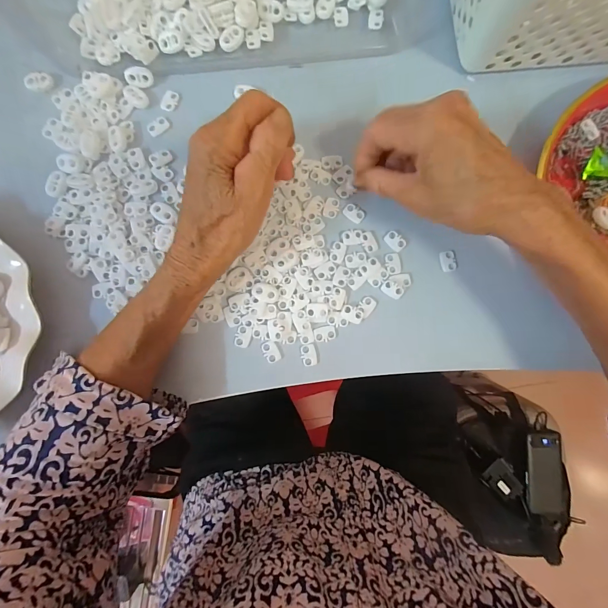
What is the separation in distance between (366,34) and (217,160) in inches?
8.39

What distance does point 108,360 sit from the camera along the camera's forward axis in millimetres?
217

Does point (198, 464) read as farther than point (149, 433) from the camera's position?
Yes

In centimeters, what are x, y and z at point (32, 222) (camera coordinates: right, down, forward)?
(-21.9, -6.6, 26.7)

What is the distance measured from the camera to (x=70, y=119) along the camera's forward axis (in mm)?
277

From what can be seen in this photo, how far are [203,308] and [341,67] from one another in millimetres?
248

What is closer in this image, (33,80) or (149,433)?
(149,433)

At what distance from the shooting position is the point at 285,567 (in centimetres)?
24.7

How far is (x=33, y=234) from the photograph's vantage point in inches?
10.34

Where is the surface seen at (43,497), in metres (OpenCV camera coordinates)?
(-0.162, 0.120, 0.206)

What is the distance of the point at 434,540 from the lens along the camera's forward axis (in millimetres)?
265

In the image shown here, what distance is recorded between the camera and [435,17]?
28.6cm

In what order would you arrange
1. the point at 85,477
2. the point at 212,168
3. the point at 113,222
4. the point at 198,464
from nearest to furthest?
the point at 212,168 → the point at 85,477 → the point at 113,222 → the point at 198,464

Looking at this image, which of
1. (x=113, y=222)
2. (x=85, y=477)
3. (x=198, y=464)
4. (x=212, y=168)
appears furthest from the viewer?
(x=198, y=464)

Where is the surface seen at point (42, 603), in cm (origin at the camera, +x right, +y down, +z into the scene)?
(-14.0, 16.0, 17.7)

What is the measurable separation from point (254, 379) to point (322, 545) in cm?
15.8

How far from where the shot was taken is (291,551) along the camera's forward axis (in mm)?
263

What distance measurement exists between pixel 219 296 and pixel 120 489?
169 mm

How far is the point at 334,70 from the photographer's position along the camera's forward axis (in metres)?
0.299

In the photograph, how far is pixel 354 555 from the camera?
0.273 meters

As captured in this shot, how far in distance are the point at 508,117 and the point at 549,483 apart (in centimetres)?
68.6

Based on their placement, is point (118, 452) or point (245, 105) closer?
point (245, 105)

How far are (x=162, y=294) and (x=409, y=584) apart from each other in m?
0.276
